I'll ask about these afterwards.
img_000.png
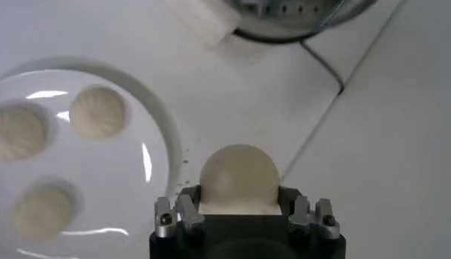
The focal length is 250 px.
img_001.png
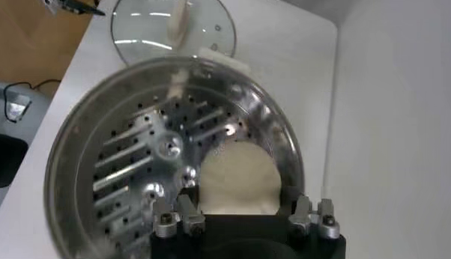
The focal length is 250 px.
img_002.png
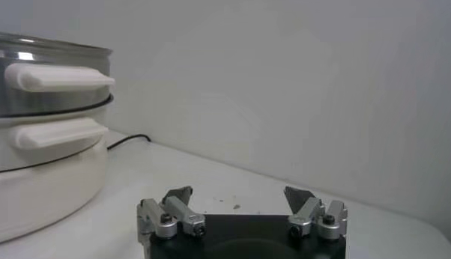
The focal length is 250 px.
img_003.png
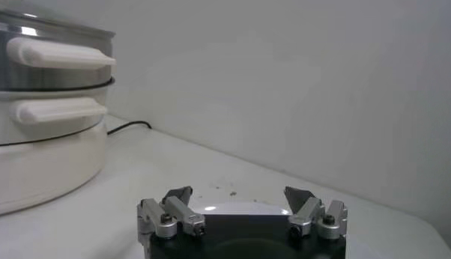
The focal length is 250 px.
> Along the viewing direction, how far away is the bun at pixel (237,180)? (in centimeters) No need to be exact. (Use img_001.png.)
Measured from the camera, the bun at pixel (237,180) is 22 cm away.
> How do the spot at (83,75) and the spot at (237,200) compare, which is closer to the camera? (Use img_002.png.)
Of the two, the spot at (83,75) and the spot at (237,200), the one nearest the camera is the spot at (83,75).
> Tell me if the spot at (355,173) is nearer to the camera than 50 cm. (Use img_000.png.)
No
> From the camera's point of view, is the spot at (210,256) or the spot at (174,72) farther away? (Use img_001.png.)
As for the spot at (174,72) and the spot at (210,256), the farther away is the spot at (174,72).
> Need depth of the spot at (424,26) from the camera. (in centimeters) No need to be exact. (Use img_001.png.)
Relative to the camera, the spot at (424,26) sits at a depth of 43 cm.
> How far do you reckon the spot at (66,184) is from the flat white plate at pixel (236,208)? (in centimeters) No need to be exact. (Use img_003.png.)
In the real scene, the spot at (66,184) and the flat white plate at pixel (236,208) are separated by 23 cm, point to point.
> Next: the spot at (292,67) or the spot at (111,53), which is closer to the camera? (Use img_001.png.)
The nearer to the camera, of the spot at (292,67) and the spot at (111,53), is the spot at (111,53).
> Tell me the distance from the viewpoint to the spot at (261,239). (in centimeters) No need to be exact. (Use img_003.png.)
The depth of the spot at (261,239) is 14 cm.
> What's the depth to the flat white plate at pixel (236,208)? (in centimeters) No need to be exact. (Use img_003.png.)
In camera coordinates, the flat white plate at pixel (236,208) has a depth of 33 cm.
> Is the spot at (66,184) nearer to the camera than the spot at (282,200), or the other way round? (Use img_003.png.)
Measured from the camera, the closer of the spot at (282,200) and the spot at (66,184) is the spot at (66,184).
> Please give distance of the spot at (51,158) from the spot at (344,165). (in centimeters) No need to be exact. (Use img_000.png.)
In the real scene, the spot at (51,158) and the spot at (344,165) are separated by 63 cm, point to point.
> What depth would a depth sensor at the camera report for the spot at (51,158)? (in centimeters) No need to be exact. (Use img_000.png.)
By my estimate, the spot at (51,158) is 43 cm from the camera.
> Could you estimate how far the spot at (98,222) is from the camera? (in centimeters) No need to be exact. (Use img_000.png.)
The distance between the lens and the spot at (98,222) is 47 cm.
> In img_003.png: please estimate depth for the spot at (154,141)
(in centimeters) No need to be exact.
Seen from the camera, the spot at (154,141) lies at a depth of 57 cm.
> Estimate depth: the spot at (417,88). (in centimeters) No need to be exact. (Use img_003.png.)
From the lens, the spot at (417,88) is about 41 cm away.
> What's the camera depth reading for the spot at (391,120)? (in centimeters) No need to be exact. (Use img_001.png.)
Measured from the camera, the spot at (391,120) is 44 cm away.
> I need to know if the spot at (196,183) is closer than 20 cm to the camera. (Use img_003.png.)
No
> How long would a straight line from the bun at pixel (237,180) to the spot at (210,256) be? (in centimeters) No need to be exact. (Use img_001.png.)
The Euclidean distance from the bun at pixel (237,180) to the spot at (210,256) measures 10 cm.
